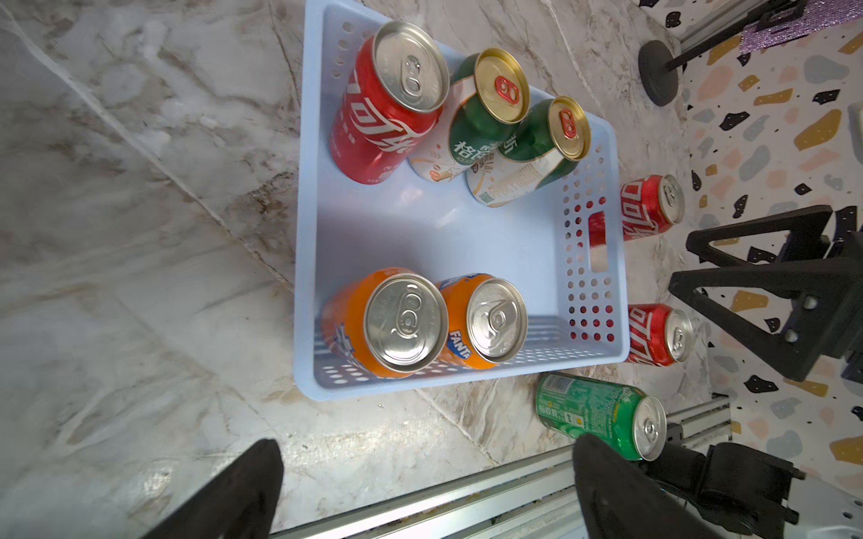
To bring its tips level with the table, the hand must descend 7.3 inches.
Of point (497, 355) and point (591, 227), point (591, 227) is lower.
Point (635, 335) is 3.4 inches above the table.
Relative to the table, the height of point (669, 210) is 4.4 inches.
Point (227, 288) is 0.0 inches above the table.
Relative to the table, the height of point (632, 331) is 3.3 inches.
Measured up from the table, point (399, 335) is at 4.5 inches.
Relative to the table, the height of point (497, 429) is 0.0 inches.
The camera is 10.8 inches above the table.
